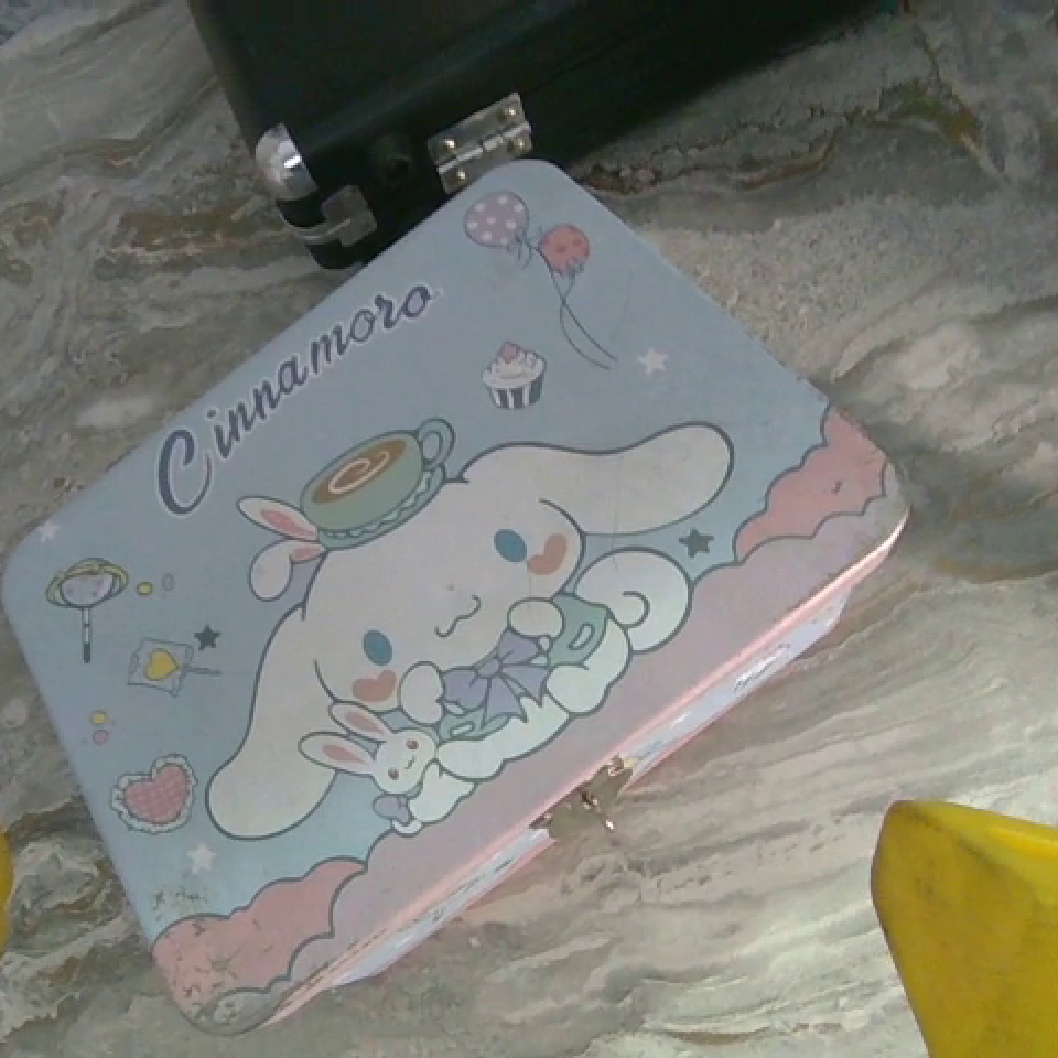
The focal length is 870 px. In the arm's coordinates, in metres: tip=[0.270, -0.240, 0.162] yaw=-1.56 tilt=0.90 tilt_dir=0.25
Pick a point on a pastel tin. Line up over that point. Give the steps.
Pastel tin: at (508, 519)
Where the gripper would land: (595, 891)
Error right in the image ≈ -0.003 m
Error up in the image ≈ 0.070 m
Image right, in the arm's axes = (cos(yaw), sin(yaw)) = (cos(-1.56), sin(-1.56)) = (0.011, -1.000)
Image up, in the arm's axes = (-sin(yaw), cos(yaw)) = (1.000, 0.011)
Move = error right × image right + error up × image up = -0.003 × (0.011, -1.000) + 0.070 × (1.000, 0.011) = (0.070, 0.004) m
New position = tip + move = (0.270, -0.240) + (0.070, 0.004) = (0.340, -0.236) m
Distance to move = √(0.070² + 0.004²) = 0.070 m
Lined up before the move (within 0.02 m)? 0.070 ≥ 0.02, so no
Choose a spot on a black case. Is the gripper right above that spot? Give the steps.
Black case: at (375, 104)
Where the gripper would land: (595, 891)
Error right in the image ≈ -0.039 m
Error up in the image ≈ 0.210 m
Image right, in the arm's axes = (cos(yaw), sin(yaw)) = (cos(-1.56), sin(-1.56)) = (0.011, -1.000)
Image up, in the arm's axes = (-sin(yaw), cos(yaw)) = (1.000, 0.011)
Move = error right × image right + error up × image up = -0.039 × (0.011, -1.000) + 0.210 × (1.000, 0.011) = (0.210, 0.041) m
New position = tip + move = (0.270, -0.240) + (0.210, 0.041) = (0.480, -0.199) m
Distance to move = √(0.210² + 0.041²) = 0.214 m
Lined up (within 0.02 m)? 0.214 ≥ 0.02, so no
